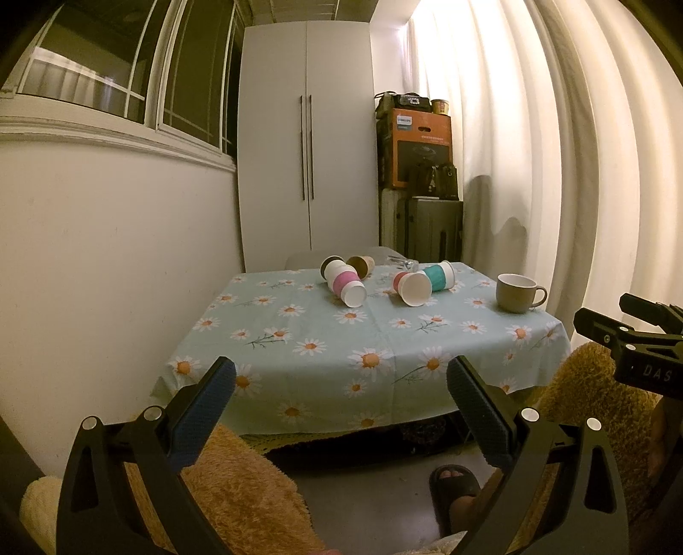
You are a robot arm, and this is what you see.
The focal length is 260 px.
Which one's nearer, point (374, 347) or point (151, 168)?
point (374, 347)
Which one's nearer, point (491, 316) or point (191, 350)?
point (191, 350)
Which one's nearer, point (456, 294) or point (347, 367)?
point (347, 367)
